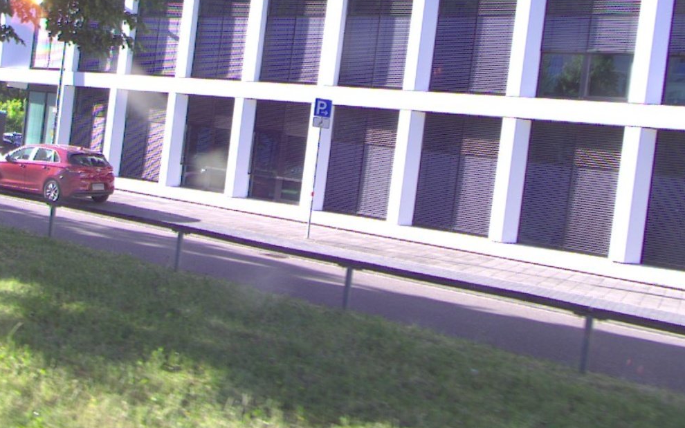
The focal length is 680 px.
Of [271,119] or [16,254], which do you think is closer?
[16,254]

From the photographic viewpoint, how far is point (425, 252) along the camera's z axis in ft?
54.9

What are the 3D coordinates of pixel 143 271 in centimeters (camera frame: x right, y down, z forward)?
(-256, 71, 866)

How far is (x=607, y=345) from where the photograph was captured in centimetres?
916

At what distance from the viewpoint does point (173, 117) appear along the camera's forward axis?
2156cm

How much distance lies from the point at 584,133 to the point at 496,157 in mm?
2069

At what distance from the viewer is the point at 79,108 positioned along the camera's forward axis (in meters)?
24.2

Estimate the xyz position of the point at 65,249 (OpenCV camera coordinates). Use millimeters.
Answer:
(-3865, 479, 9281)

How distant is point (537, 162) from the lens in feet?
54.6

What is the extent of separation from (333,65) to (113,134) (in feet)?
28.5

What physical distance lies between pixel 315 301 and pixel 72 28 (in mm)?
4574

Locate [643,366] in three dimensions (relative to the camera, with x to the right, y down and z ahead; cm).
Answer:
(339, 164, 810)

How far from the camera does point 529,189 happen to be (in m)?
16.8

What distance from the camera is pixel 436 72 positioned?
17800 millimetres

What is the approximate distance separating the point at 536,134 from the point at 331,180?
5.62 meters

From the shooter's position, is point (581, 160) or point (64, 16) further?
point (581, 160)

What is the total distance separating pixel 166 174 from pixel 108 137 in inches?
115

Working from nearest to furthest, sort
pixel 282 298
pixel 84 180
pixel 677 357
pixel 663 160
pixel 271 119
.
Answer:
1. pixel 282 298
2. pixel 677 357
3. pixel 663 160
4. pixel 84 180
5. pixel 271 119

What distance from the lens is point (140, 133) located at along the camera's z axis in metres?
22.5

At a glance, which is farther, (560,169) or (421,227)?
(421,227)

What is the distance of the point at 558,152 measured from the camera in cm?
1648

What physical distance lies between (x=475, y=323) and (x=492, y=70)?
31.1 ft

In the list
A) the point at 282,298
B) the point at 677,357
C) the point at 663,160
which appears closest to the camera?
the point at 282,298
